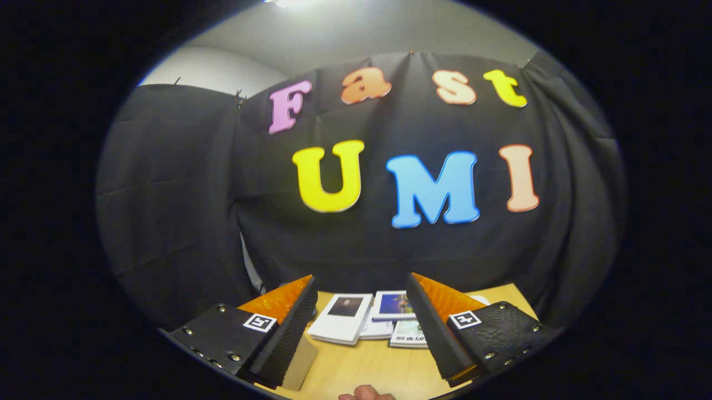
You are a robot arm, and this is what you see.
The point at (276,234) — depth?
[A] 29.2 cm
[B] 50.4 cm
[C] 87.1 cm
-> [C]
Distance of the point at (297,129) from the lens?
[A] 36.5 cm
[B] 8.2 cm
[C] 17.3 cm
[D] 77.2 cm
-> [D]
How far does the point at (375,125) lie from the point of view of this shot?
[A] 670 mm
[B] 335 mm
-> [A]
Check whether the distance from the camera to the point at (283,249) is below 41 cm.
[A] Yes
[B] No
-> [B]
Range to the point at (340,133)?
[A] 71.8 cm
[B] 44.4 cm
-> [A]
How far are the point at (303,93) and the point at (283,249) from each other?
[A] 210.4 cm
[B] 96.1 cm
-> [B]
